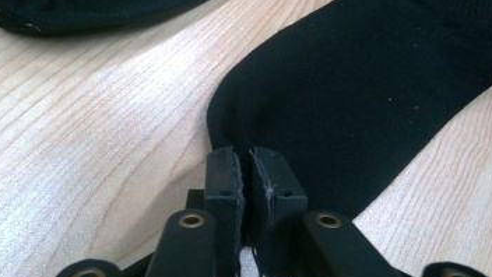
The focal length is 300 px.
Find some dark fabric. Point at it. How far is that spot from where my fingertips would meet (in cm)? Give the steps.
Where the fingertips would meet: at (241, 181), depth ≈ 11.2 cm
Dark fabric: at (345, 91), depth ≈ 12.5 cm
Forward = object depth - fingertip depth = 12.5 - 11.2 = 1.3 cm
Right of the fingertips ≈ 4.5 cm
Down from the fingertips ≈ -3.6 cm
Distance = √(forward² + right² + down²) = √(1.3² + 4.5² + (-3.6)²) = 5.9 cm
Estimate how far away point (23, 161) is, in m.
0.103
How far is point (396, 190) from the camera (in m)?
0.120
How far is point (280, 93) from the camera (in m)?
0.117
